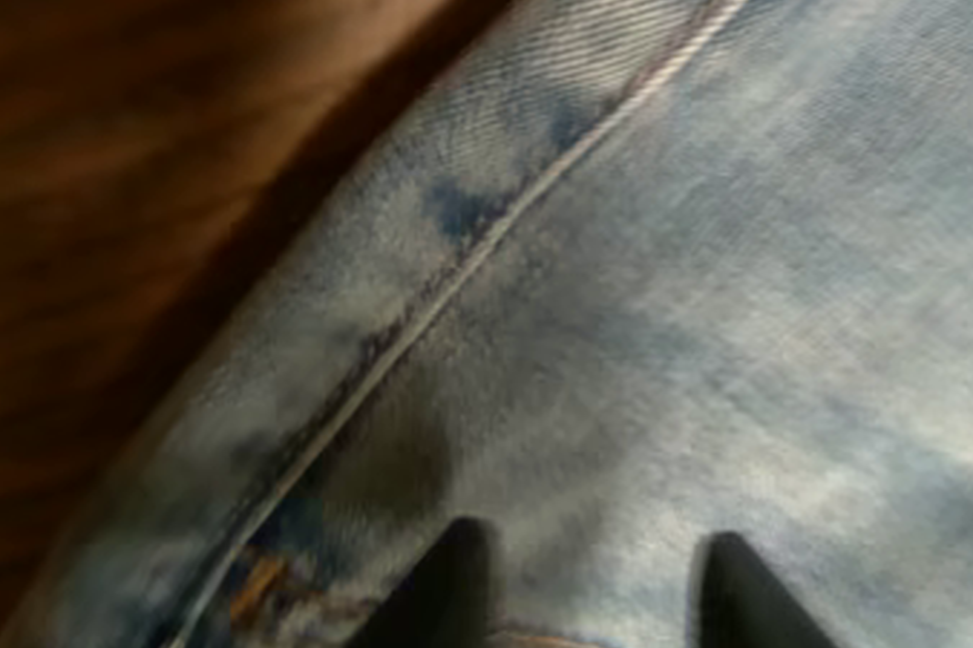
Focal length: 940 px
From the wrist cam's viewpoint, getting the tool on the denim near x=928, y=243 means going up.
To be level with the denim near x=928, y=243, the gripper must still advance 3.7 centimeters.
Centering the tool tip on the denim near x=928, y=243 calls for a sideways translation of 4.3 centimeters to the right.
